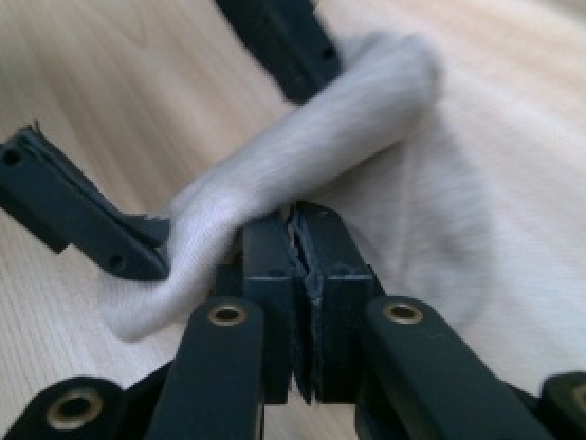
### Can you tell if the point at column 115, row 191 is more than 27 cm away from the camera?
nope

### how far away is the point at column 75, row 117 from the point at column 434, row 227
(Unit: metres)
0.136 m

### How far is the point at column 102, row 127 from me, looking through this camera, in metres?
0.166 m

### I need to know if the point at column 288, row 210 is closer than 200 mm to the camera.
yep

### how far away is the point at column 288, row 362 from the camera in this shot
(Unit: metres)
0.070 m

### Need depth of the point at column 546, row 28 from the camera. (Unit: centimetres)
15.5 cm

